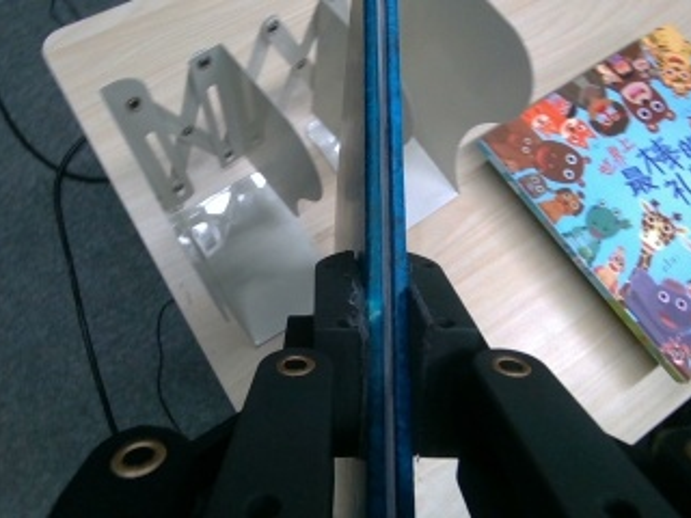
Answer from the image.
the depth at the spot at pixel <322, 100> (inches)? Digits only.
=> 15.5
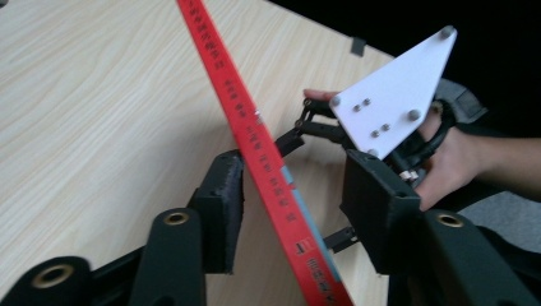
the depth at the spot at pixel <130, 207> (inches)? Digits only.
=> 9.1
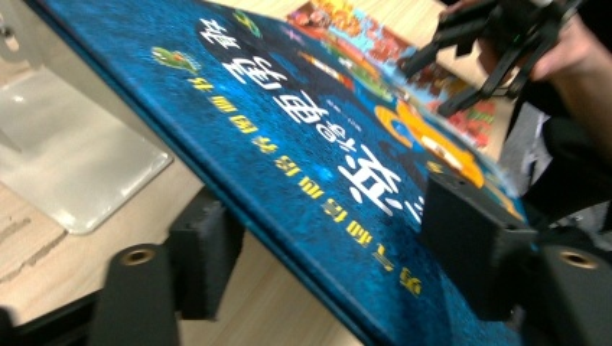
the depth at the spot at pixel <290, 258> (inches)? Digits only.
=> 3.5
